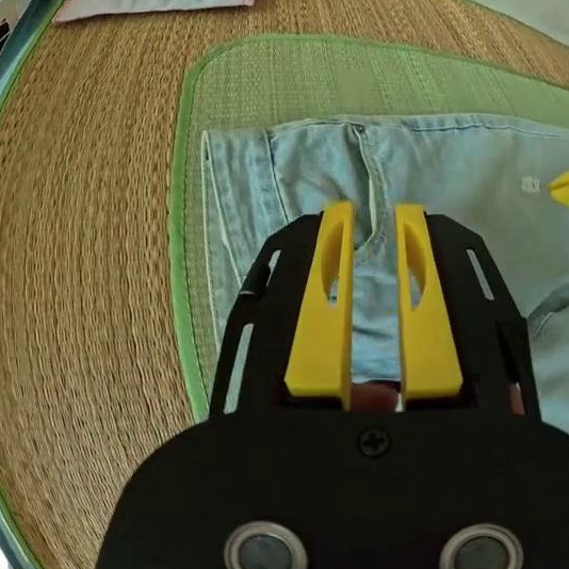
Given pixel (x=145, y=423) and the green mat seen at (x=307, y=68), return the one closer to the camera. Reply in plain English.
Pixel (x=145, y=423) is closer.
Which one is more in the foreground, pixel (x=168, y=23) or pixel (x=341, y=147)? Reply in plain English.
Pixel (x=341, y=147), I think.
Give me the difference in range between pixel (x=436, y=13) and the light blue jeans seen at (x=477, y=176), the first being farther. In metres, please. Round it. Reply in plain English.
Approximately 0.10m.
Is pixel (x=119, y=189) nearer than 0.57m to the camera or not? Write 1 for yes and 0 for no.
1
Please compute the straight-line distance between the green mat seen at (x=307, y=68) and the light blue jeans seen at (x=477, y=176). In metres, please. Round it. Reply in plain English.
Looks like 0.29m.
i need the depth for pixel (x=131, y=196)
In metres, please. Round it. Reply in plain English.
0.31m from the camera.
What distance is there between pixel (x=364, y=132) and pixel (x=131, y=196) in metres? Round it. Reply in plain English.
They're about 0.27m apart.
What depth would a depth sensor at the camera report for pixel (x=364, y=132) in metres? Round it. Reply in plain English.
Maybe 0.30m.
